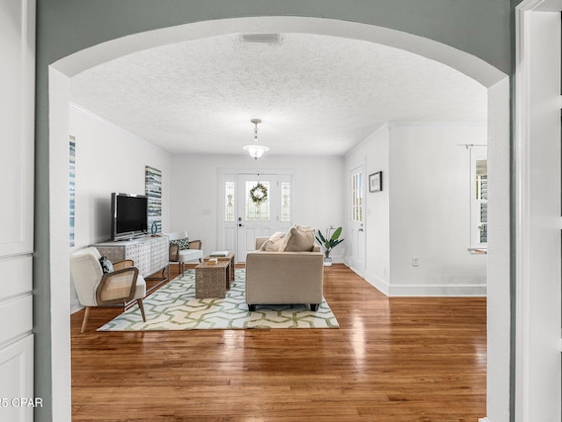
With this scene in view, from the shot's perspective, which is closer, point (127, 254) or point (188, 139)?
point (127, 254)

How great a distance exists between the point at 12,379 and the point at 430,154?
464 cm

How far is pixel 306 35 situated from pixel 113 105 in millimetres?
2603

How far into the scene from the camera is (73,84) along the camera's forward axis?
124 inches

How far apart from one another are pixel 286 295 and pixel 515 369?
2525mm

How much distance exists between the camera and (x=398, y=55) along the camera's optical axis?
2.52 m

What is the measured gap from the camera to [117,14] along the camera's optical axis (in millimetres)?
1323

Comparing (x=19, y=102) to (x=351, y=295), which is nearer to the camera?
(x=19, y=102)

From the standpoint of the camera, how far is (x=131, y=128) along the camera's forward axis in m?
4.84

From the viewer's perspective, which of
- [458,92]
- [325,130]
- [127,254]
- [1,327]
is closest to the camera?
[1,327]

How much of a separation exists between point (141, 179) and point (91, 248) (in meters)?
2.44

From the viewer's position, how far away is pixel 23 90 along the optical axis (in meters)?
1.27

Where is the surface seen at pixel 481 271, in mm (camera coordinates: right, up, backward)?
(2772, -833, -4393)

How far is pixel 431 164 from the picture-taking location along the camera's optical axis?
4.42 m

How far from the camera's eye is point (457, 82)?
305 cm

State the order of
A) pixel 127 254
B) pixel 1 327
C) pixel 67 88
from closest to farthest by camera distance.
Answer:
pixel 1 327 < pixel 67 88 < pixel 127 254

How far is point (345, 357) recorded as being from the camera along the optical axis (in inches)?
101

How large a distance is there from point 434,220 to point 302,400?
332cm

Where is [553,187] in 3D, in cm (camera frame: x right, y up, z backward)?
(105, 9, -121)

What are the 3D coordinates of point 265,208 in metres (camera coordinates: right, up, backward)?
(-0.34, 0.06, -7.12)

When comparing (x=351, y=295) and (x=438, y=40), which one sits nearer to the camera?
(x=438, y=40)

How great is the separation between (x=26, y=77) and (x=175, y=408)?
1.85 metres

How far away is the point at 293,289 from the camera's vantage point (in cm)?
363
